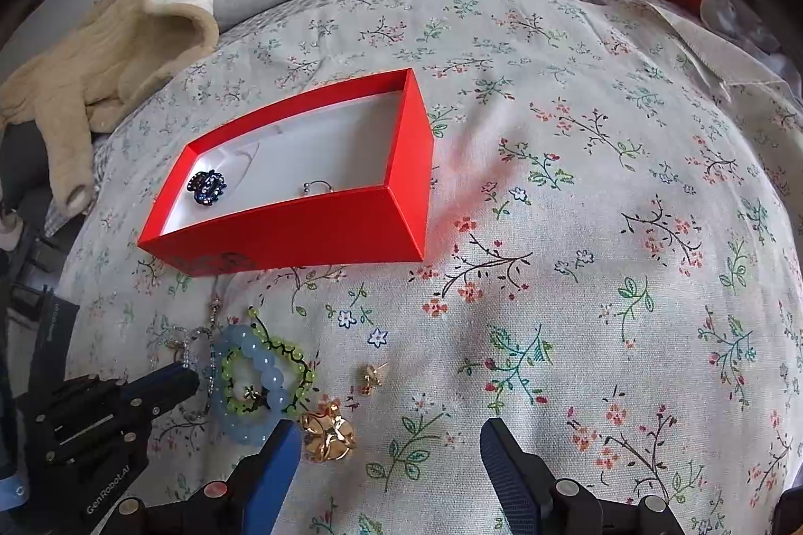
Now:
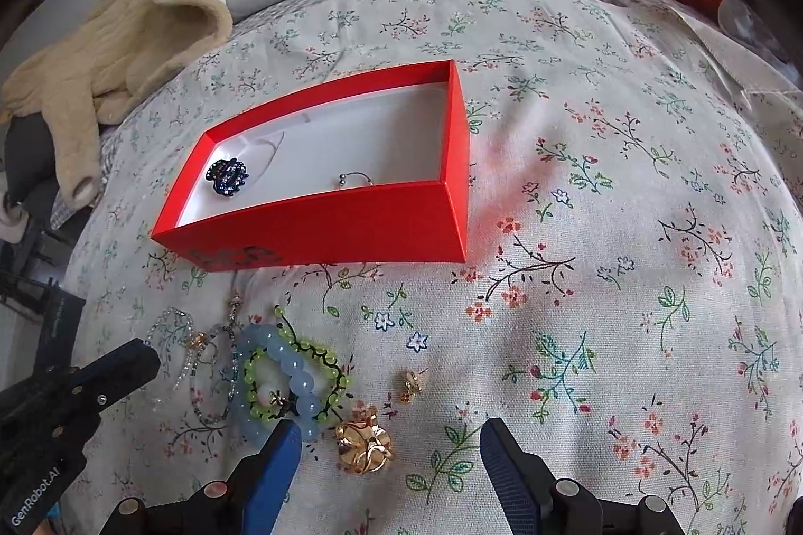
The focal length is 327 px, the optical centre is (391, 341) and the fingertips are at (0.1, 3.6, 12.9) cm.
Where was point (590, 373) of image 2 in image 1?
[546, 365]
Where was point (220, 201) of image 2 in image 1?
[200, 210]
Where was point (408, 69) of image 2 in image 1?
[370, 80]
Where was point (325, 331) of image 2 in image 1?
[294, 330]
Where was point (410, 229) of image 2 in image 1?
[366, 232]
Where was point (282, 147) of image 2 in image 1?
[257, 158]
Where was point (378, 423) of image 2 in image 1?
[341, 414]
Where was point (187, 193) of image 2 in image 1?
[171, 202]
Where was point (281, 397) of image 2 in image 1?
[254, 392]
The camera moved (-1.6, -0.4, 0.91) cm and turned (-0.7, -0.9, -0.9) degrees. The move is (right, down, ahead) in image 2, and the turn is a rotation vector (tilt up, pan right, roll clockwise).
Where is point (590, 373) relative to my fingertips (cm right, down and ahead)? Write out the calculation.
In image 1: (546, 365)
Lens distortion: too large to triangulate
Estimated depth ≈ 12.3 cm
Right of the camera ≈ 8.7 cm
Down from the camera ≈ 1.4 cm
From the fingertips = (right, down, depth) - fingertips = (8.7, 1.4, 12.3) - (0.1, 3.6, 12.9) = (8.6, -2.2, -0.6) cm
Between the fingers? no
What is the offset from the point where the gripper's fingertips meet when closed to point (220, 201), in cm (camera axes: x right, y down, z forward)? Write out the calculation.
In image 1: (200, 210)
Lens distortion: too large to triangulate
Estimated depth ≈ 17.2 cm
Right of the camera ≈ -10.8 cm
Down from the camera ≈ -8.8 cm
From the fingertips = (right, down, depth) - fingertips = (-10.8, -8.8, 17.2) - (0.1, 3.6, 12.9) = (-10.9, -12.4, 4.3) cm
Between the fingers? no
